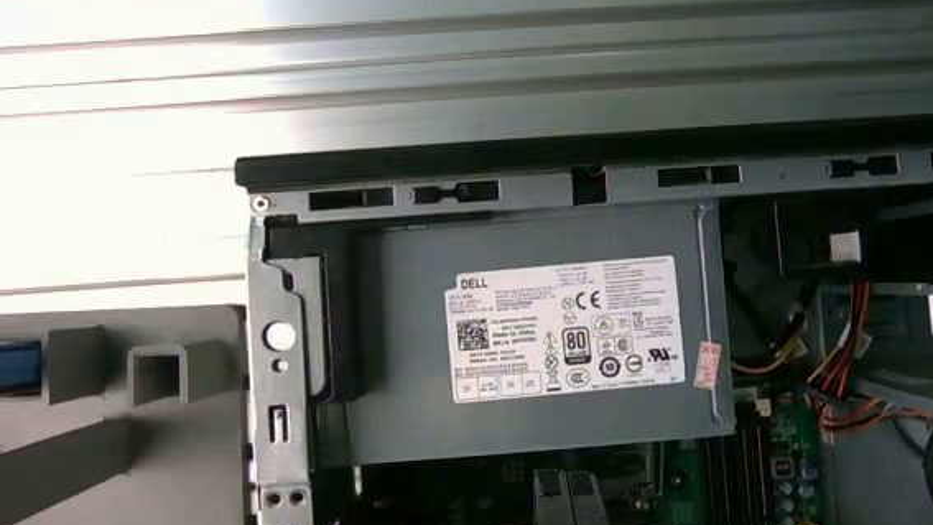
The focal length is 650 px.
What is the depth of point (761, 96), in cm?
38.3
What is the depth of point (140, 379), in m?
0.33
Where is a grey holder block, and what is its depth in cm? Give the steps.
Pixel: (191, 372)
Opposite edges: (127, 376), (230, 369)
Apparent size = √((230 - 127)² + (376 - 369)²) = 103 px
True size ≈ 5.3 cm
Distance = focal length · true size / apparent size = 650 · 5.3 / 103 = 33.4 cm
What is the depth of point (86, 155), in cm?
37.2
